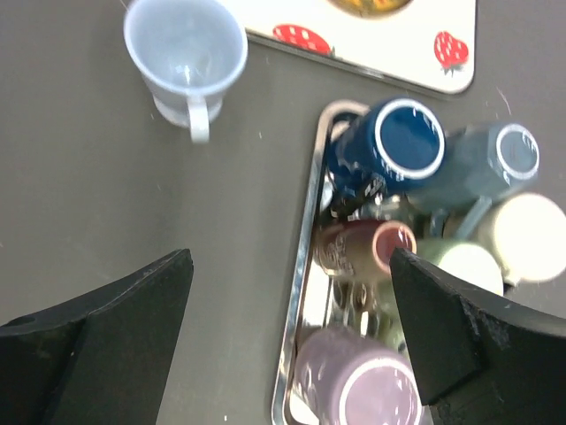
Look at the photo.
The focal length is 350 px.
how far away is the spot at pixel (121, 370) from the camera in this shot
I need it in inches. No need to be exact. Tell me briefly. The spot at pixel (121, 370) is at a depth of 4 inches.
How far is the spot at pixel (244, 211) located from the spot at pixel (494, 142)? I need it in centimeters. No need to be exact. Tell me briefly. Between the spot at pixel (244, 211) and the spot at pixel (494, 142), the distance is 23 centimeters.
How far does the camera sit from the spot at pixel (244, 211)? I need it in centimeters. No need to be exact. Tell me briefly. Seen from the camera, the spot at pixel (244, 211) lies at a depth of 34 centimeters.
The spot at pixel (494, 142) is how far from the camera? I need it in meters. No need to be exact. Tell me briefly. The camera is separated from the spot at pixel (494, 142) by 0.29 meters.
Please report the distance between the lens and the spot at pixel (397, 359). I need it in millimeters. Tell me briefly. Measured from the camera, the spot at pixel (397, 359) is 267 millimeters away.
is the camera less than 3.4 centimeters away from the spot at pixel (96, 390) no
